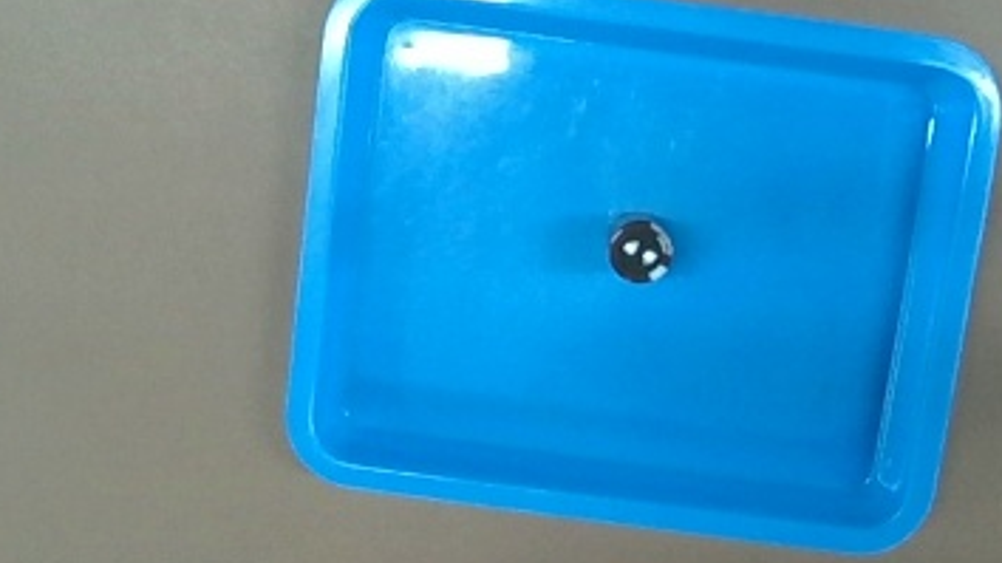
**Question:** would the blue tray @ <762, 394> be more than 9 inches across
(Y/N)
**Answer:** Y

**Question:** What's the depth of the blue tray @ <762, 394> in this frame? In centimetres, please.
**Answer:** 58 centimetres

